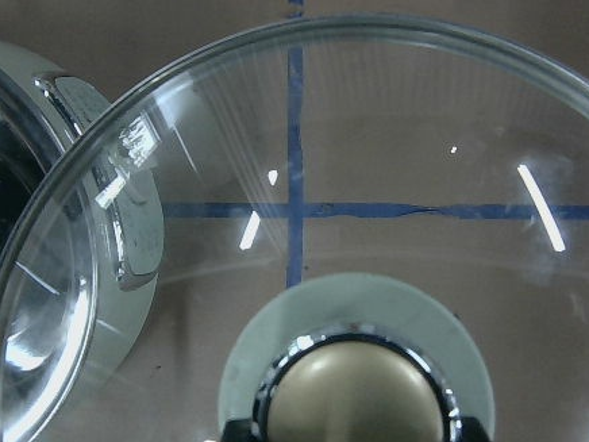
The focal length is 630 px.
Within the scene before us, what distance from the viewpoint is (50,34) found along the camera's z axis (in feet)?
1.34

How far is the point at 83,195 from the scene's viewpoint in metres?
0.22

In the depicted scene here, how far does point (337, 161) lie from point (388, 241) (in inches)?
2.55

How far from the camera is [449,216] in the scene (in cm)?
41.7

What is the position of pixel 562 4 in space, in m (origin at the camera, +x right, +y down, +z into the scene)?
(0.174, -0.140, 0.405)

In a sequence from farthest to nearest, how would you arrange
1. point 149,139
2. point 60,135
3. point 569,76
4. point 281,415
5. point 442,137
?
point 442,137, point 60,135, point 149,139, point 569,76, point 281,415

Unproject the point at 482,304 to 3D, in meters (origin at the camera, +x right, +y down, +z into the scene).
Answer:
(0.128, 0.057, 0.423)

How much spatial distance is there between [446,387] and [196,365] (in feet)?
1.01

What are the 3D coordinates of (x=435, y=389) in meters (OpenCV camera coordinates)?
(0.032, 0.038, 0.142)

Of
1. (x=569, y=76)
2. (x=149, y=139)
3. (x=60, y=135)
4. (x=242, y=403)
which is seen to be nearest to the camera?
(x=242, y=403)

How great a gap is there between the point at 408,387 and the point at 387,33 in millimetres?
111

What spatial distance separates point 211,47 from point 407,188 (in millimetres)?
241

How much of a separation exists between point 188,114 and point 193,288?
0.21 meters

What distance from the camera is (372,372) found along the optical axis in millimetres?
143

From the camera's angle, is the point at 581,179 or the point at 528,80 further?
the point at 581,179

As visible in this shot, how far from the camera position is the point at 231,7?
1.335 ft

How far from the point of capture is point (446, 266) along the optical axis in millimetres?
421

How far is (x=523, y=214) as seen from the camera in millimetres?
415

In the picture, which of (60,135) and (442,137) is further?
(442,137)

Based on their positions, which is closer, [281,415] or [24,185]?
[281,415]

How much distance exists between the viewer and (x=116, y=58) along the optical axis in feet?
1.35

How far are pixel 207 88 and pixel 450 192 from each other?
0.24m

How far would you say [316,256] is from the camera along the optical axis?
1.377ft
